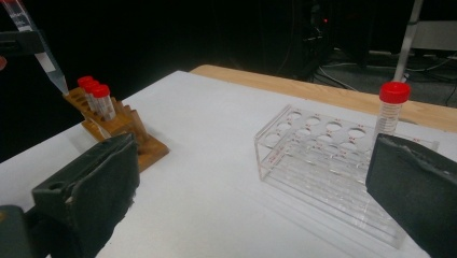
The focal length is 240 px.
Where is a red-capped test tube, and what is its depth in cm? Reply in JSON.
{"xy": [100, 90], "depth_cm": 30.6}
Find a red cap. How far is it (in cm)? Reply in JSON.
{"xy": [396, 89], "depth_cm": 19.5}
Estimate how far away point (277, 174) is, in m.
0.306
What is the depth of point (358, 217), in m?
0.242
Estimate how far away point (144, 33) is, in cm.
121.2
